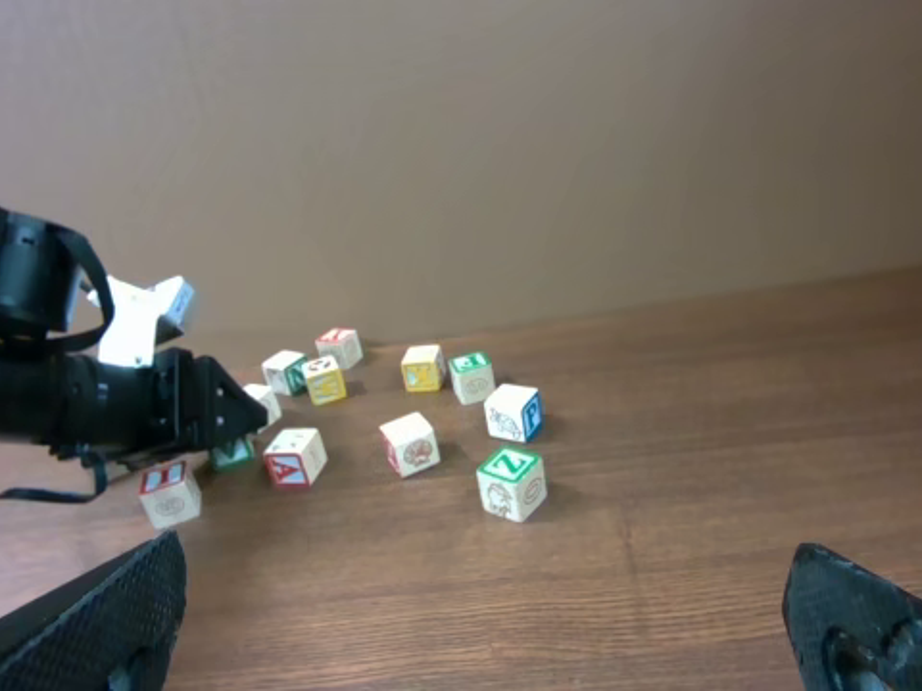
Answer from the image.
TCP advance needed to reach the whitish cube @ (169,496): 0.260 m.
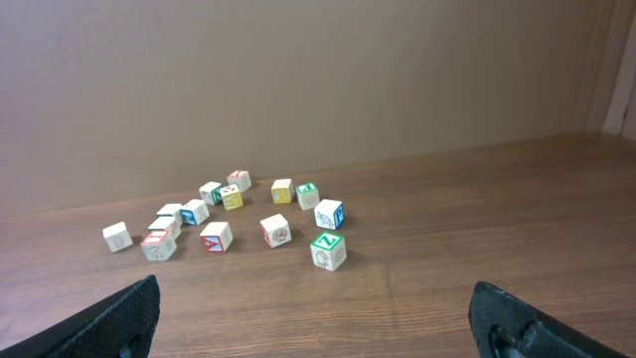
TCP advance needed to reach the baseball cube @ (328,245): 0.235 m.
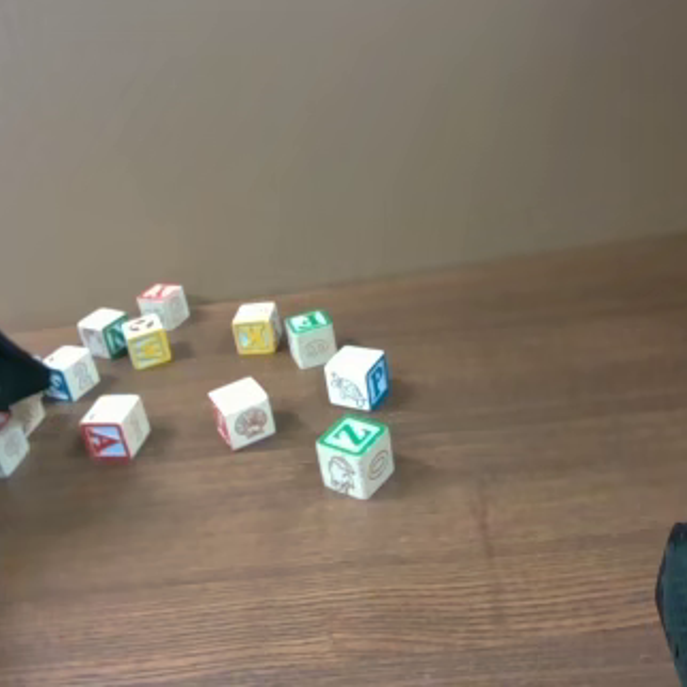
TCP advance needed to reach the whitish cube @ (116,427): 0.286 m.
